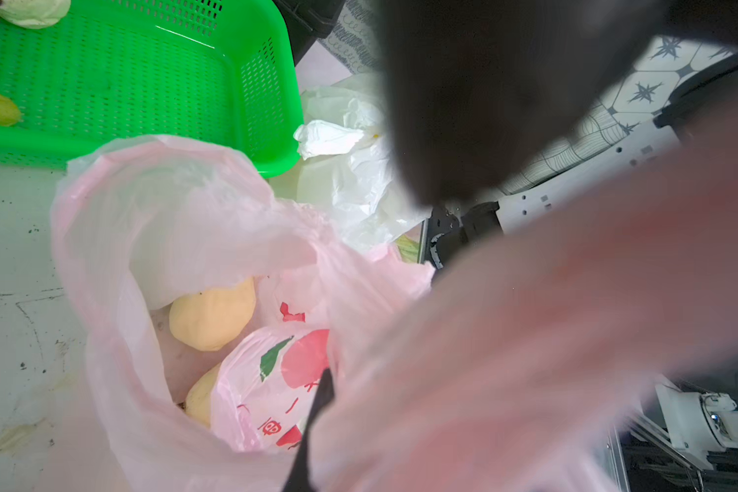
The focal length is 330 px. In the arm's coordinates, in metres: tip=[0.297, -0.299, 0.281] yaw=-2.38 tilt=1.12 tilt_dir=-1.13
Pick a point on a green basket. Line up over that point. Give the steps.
Green basket: pixel (164, 54)
Spot straight below the gripper: (169, 409)
Error right in the picture ~ -0.096 m
Error up in the picture ~ 0.356 m
Picture right, in the arm's axes = (cos(yaw), sin(yaw)) = (cos(-2.38), sin(-2.38)) = (-0.724, -0.690)
Picture up, in the arm's axes = (-sin(yaw), cos(yaw)) = (0.690, -0.724)
Move = error right * picture right + error up * picture up = -0.096 * (-0.724, -0.690) + 0.356 * (0.690, -0.724) = (0.315, -0.192) m
New position = tip + move = (0.297, -0.299) + (0.315, -0.192) = (0.612, -0.491) m
Length of the move = sqrt(0.315**2 + (-0.192)**2) = 0.369 m
Already lined up (within 0.02 m)? 0.369 >= 0.02, so no
